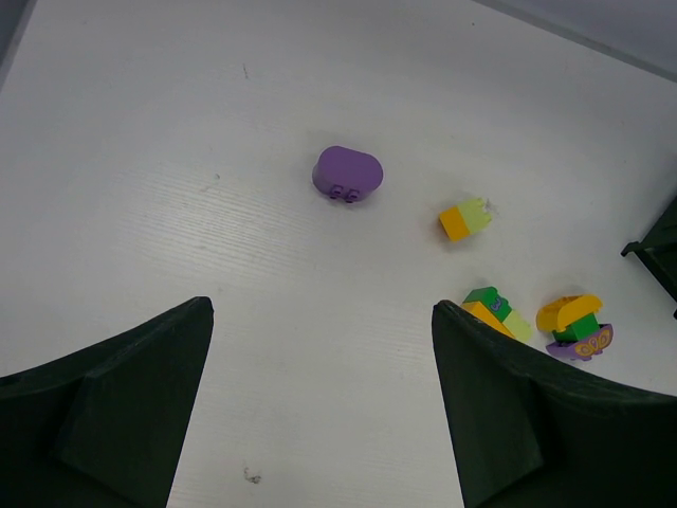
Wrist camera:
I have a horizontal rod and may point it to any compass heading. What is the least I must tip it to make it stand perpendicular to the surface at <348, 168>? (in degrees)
around 89°

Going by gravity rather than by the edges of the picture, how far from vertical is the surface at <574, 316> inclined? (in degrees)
around 87°

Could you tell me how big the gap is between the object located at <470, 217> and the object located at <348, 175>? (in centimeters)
around 6.8cm

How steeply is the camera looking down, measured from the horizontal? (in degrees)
around 71°

